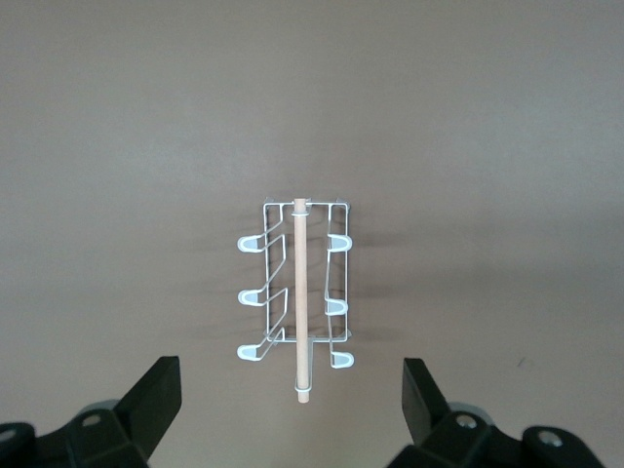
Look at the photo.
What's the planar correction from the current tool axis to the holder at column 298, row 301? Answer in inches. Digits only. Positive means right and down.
-0.4, 1.5
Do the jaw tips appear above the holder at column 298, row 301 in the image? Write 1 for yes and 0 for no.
0
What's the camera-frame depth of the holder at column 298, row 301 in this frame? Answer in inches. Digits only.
17.5
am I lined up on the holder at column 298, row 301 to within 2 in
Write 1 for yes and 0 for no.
1
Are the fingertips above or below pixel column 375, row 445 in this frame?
above
